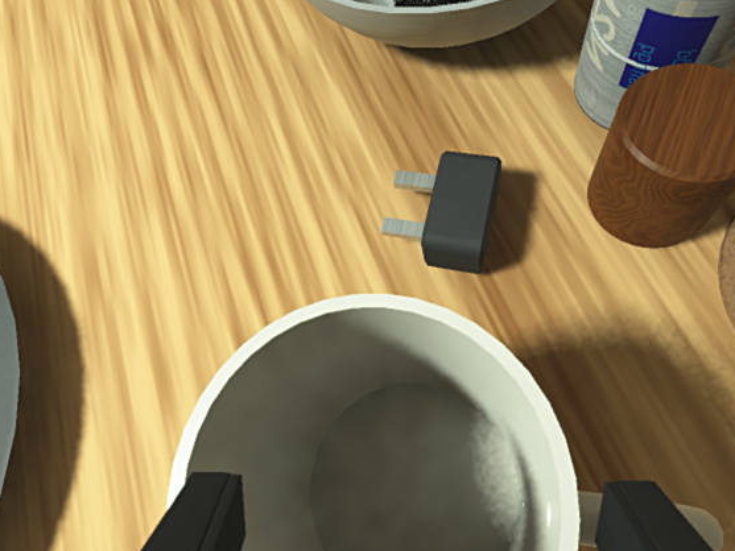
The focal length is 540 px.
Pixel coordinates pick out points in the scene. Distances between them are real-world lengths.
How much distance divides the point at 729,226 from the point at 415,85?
0.14m

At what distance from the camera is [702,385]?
0.617 feet

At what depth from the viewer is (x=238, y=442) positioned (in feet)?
0.44

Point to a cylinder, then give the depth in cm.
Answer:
[677,153], 16.4 cm

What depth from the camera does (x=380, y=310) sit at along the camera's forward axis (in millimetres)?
118

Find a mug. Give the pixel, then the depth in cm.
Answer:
(392, 450), 19.5 cm

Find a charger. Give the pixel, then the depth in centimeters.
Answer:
(453,211), 20.0 centimeters

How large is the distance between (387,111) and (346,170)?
0.118 feet

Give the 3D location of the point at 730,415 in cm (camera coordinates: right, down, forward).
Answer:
(12.3, 4.7, 18.3)

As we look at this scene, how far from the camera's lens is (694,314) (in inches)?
7.75

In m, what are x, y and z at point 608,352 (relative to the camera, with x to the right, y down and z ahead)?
(0.088, 0.028, 0.197)

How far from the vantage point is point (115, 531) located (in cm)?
20.6

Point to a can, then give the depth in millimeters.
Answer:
(671, 13), 165 millimeters

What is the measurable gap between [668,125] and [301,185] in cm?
14.7

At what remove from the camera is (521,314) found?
208 millimetres

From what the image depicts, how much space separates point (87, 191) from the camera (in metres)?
0.27

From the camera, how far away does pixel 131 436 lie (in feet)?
0.71
